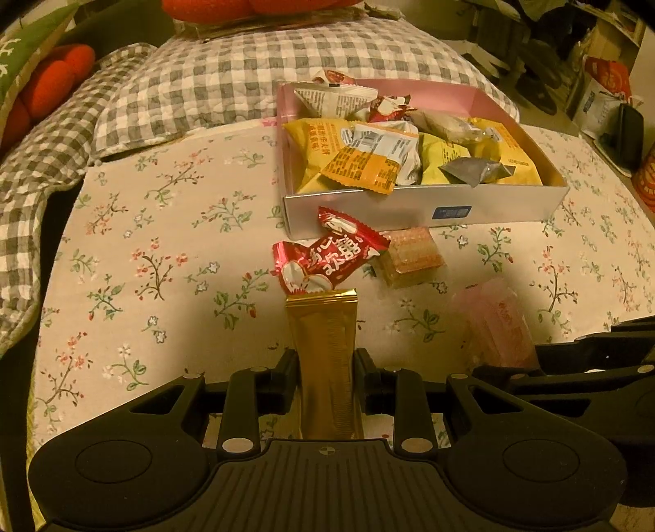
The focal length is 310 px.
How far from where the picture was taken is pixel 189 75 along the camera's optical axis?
10.65 inches

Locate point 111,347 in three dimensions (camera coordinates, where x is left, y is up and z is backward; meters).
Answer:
(0.157, -0.048, -0.178)

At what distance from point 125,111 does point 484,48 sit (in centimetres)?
181.4

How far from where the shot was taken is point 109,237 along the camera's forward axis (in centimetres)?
22.8

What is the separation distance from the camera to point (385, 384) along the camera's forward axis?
0.104 m

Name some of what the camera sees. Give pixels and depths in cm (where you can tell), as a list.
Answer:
- shallow box (409, 204): 20.7 cm
- gold stick packet (326, 352): 14.9 cm
- clear-wrapped wafer (411, 255)
- checked grey quilt (204, 82): 27.5 cm
- red wrapped snack (327, 255): 18.9 cm

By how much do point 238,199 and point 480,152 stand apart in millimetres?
226

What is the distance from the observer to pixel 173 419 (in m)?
0.066

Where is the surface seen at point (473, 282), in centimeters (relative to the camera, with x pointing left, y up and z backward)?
(-10.7, 0.0, -20.8)

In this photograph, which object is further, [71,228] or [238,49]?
[238,49]

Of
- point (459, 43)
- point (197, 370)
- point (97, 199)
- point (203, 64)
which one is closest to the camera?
point (197, 370)

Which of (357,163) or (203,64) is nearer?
(357,163)

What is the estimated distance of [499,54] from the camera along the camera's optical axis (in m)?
1.130

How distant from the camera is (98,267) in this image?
211mm

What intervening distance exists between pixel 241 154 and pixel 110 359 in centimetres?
22.3

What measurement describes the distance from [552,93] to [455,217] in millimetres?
1893

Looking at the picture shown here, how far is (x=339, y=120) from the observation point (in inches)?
9.26

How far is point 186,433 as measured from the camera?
0.060 meters
